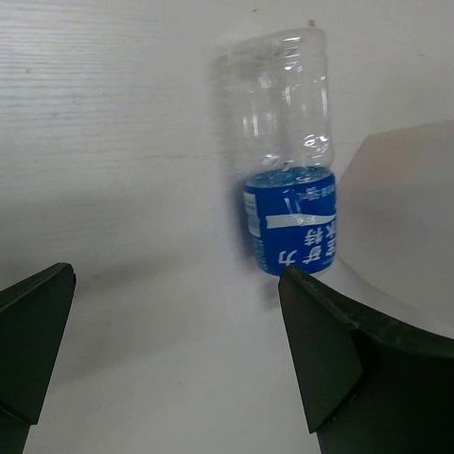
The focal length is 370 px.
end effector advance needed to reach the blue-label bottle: 0.098 m.
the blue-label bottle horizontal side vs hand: Right.
